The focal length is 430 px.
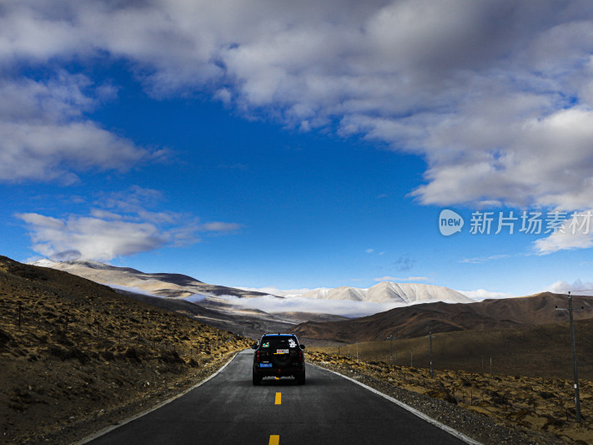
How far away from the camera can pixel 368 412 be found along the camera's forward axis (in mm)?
11536

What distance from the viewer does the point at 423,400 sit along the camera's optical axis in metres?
14.8

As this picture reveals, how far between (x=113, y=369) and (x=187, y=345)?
27.6 metres

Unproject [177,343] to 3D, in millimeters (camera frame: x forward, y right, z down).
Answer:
(45898, -12925, 13112)

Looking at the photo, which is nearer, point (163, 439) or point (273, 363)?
point (163, 439)

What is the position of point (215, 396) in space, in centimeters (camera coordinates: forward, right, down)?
(1489, -284, 609)

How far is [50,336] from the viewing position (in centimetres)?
2198

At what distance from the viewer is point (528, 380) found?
56897 mm

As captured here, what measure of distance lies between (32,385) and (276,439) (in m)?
9.90

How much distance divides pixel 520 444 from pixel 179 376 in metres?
20.4

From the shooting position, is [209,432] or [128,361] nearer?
[209,432]

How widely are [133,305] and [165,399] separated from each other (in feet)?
215

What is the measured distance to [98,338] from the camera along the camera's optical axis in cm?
2804

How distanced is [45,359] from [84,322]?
78.8 feet

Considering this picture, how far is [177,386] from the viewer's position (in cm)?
1858

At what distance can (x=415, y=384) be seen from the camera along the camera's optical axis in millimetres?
24853

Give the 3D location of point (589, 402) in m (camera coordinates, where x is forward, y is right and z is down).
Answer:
(37.76, 25.68, 15.76)

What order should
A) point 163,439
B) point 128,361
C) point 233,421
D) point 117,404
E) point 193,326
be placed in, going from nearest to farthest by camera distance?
point 163,439
point 233,421
point 117,404
point 128,361
point 193,326

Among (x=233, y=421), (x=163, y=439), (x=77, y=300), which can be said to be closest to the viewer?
(x=163, y=439)

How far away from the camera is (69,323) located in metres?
35.4

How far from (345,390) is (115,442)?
1009cm

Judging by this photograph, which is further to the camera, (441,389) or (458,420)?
(441,389)

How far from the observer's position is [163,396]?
15.4m
